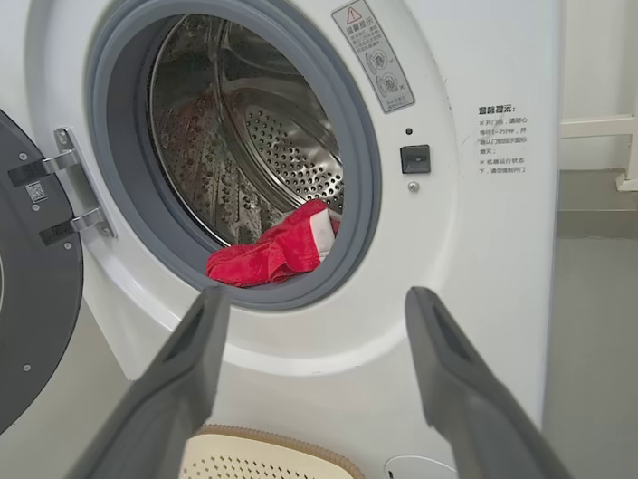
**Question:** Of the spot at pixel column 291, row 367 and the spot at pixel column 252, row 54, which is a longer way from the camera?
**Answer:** spot at pixel column 252, row 54

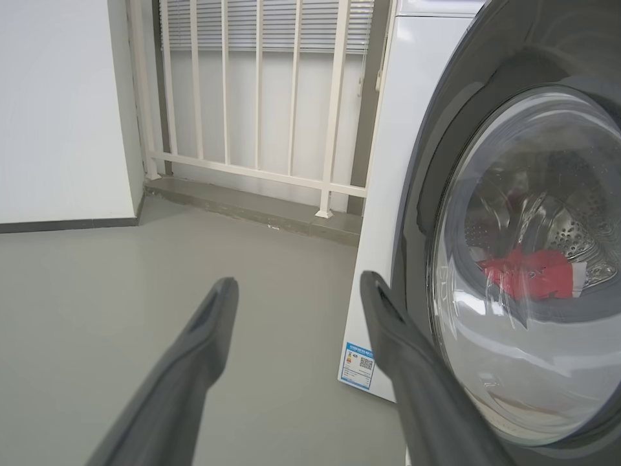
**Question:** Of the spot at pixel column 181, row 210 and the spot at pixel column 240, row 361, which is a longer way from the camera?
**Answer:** spot at pixel column 181, row 210

